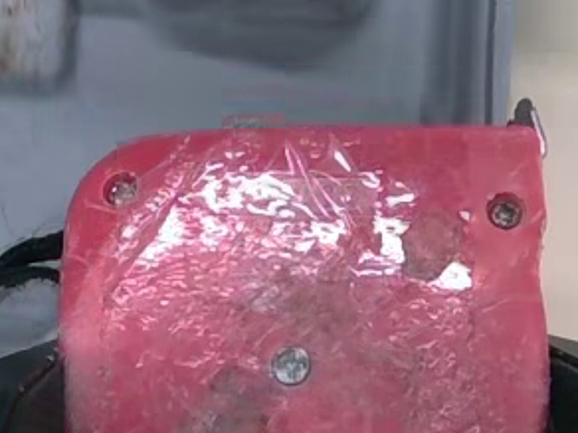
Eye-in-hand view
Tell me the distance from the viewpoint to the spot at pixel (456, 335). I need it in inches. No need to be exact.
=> The depth is 3 inches.
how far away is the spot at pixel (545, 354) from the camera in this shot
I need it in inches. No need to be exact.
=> The depth is 4 inches.
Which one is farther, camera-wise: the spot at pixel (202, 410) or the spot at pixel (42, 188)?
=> It would be the spot at pixel (42, 188).
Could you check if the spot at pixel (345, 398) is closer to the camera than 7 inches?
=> Yep.
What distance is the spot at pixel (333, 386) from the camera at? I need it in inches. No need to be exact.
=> Around 3 inches.
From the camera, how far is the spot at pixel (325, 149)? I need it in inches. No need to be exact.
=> Estimated at 4 inches.
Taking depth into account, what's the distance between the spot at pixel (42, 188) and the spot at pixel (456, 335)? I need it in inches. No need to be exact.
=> I'd say 3 inches.
